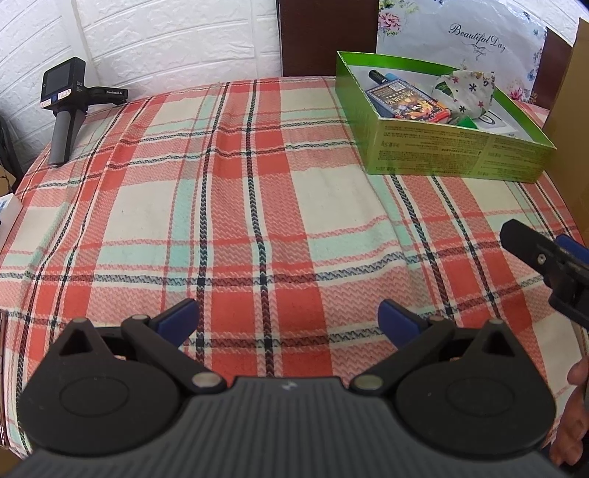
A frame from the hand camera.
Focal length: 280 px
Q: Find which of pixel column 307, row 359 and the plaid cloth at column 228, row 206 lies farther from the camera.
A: the plaid cloth at column 228, row 206
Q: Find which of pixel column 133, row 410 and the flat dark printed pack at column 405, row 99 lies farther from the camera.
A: the flat dark printed pack at column 405, row 99
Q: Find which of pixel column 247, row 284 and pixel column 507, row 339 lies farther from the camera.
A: pixel column 247, row 284
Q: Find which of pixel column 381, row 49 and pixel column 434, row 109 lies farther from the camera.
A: pixel column 381, row 49
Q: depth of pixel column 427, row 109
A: 24.7 cm
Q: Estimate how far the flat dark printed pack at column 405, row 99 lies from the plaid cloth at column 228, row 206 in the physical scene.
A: 22.7 cm
